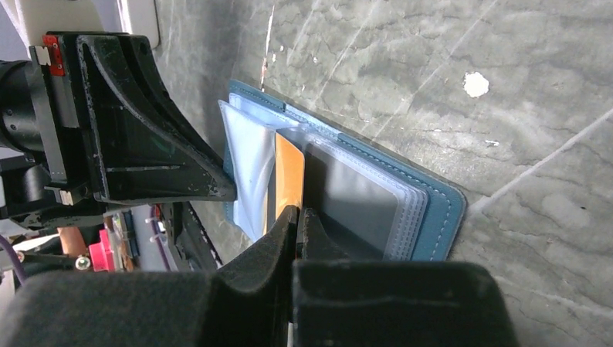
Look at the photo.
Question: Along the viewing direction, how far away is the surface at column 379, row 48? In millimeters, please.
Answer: around 119 millimeters

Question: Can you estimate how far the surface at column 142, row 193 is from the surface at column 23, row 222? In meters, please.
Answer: around 0.221 meters

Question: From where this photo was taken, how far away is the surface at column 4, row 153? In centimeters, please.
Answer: around 37.7 centimeters

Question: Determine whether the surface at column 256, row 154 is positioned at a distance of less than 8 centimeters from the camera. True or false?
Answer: false

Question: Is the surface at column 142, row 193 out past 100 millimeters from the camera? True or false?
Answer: true

